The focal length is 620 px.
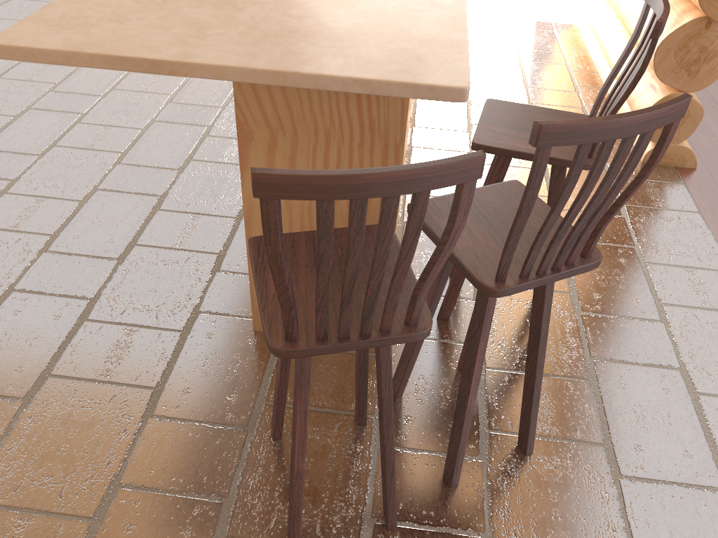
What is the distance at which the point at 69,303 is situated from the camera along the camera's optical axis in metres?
2.63

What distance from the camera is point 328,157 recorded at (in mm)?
2009

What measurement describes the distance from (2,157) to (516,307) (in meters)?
2.92

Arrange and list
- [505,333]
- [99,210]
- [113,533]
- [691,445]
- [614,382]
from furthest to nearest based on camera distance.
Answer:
[99,210] > [505,333] > [614,382] > [691,445] > [113,533]

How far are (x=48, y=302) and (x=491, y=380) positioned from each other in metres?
1.86

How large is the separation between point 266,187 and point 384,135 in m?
0.99

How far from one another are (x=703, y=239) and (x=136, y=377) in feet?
9.27

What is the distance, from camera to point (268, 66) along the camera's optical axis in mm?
1494

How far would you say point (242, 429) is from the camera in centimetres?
218

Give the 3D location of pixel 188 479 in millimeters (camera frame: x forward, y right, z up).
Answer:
(2025, -556, -686)

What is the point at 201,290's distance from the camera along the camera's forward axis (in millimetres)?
2730

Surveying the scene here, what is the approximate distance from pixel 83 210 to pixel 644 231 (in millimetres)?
2892

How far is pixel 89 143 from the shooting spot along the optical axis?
3.68 meters

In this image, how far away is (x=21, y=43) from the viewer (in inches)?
60.2

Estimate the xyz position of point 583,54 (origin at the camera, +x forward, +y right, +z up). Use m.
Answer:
(5.22, 1.89, 1.80)

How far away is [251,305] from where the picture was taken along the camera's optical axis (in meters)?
2.47

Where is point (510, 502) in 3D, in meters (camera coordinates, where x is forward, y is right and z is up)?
(2.02, 0.49, -0.76)

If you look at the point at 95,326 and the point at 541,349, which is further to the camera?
the point at 95,326

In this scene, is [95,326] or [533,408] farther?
[95,326]

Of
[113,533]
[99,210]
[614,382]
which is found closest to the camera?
[113,533]

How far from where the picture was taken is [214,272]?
2.83 m

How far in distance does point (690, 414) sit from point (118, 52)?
2.27m

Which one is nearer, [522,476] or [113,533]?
[113,533]
